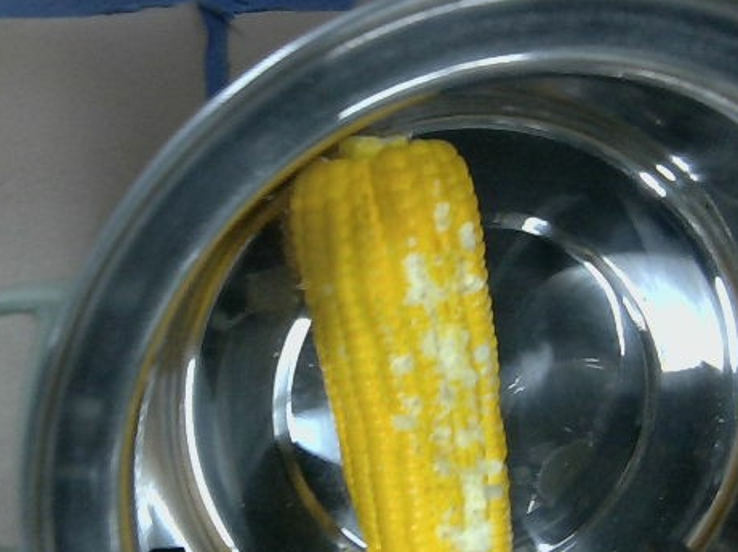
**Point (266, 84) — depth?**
Around 14.5cm.

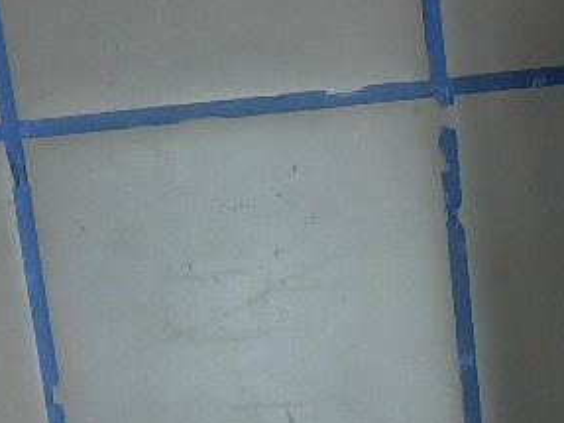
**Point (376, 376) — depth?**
Around 51.6cm.

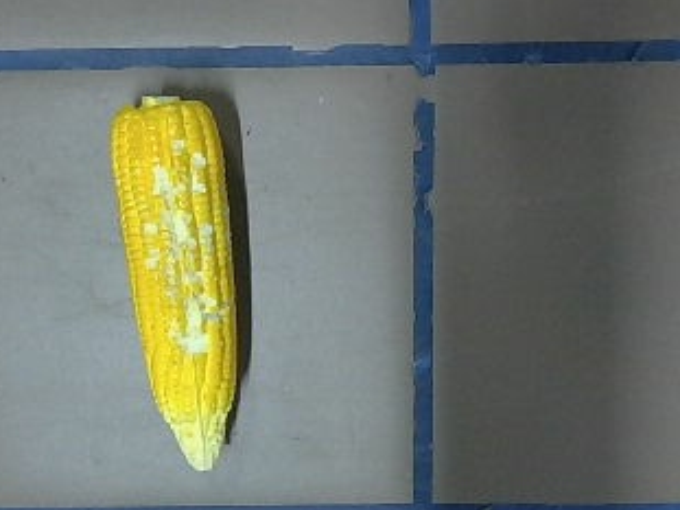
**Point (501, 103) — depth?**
Around 48.7cm.

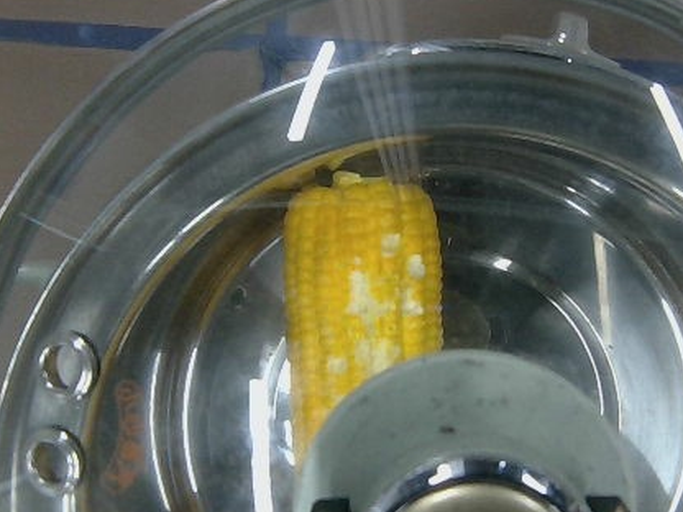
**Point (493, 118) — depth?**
Around 19.4cm.

